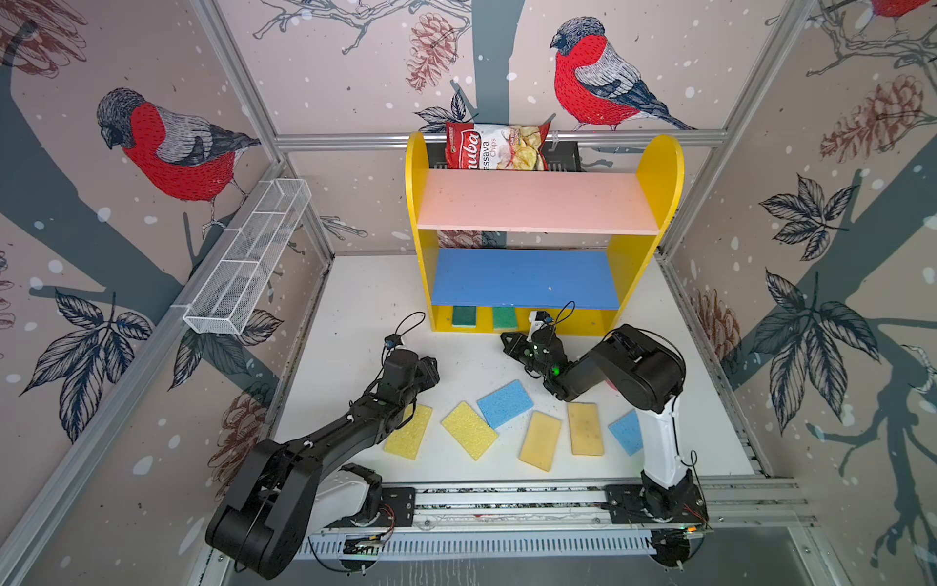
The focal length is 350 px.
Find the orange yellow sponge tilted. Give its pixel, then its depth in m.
(539, 449), 0.816 m
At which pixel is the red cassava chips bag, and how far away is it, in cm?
(471, 146), 87.6 cm
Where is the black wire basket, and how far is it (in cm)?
(558, 156), 92.8 cm
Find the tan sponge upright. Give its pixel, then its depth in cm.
(584, 432), 83.7 cm
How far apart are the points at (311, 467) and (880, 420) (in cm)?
90.9
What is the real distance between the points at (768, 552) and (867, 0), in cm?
102.6
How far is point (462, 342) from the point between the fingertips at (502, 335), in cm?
11.4
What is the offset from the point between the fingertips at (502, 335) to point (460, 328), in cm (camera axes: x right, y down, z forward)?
-12.0, -1.6, 2.5
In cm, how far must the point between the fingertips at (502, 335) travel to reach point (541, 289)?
17.3
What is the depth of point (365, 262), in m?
1.232
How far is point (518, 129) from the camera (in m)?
0.863
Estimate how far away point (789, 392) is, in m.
0.782
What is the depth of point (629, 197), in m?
0.778
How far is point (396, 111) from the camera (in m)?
0.915
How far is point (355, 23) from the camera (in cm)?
77.1
